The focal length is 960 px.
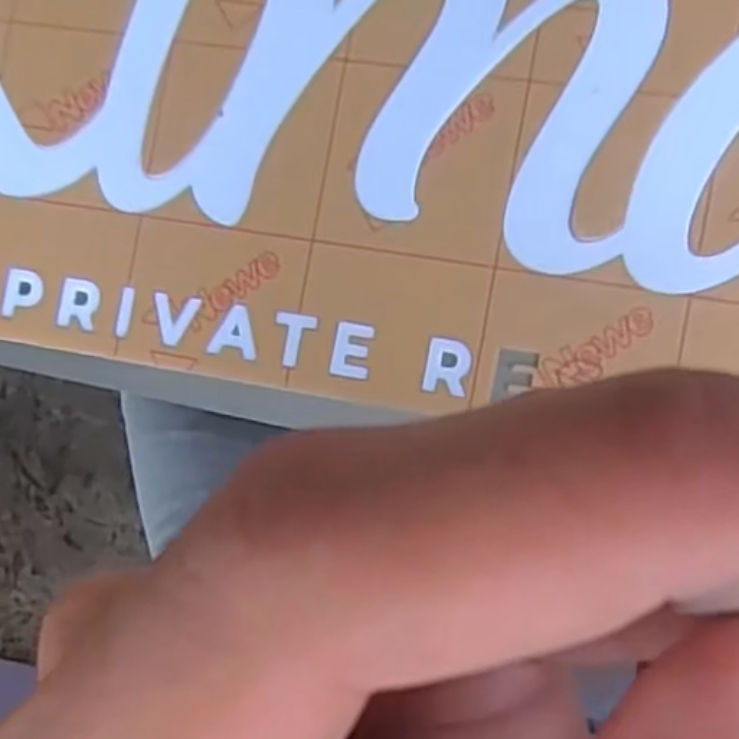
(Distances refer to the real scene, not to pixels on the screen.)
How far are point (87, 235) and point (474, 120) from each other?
0.734 feet

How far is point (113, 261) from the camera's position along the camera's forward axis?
1.781ft

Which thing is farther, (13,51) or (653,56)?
(13,51)

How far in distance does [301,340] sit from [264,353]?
0.022 m

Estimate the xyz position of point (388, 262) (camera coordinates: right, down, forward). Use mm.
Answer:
(9, -56, 520)

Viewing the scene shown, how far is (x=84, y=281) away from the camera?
1.788 feet

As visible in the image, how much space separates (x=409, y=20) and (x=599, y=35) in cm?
10.0

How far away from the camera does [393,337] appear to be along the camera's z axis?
516mm

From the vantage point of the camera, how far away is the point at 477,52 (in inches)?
20.67

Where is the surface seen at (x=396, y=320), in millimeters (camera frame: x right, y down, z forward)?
(14, -25, 516)

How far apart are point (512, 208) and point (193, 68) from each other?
19.5 cm

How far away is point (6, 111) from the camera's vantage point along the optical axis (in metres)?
0.561

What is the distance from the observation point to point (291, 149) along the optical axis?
533mm

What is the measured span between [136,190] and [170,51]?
8.1 centimetres

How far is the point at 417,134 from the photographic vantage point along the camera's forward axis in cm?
52.3

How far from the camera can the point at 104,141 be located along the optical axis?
0.550m

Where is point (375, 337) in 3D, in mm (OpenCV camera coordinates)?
(2, -16, 518)

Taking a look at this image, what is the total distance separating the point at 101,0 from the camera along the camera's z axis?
1.825ft

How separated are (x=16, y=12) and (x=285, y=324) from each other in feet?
0.803

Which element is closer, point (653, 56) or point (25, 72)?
point (653, 56)
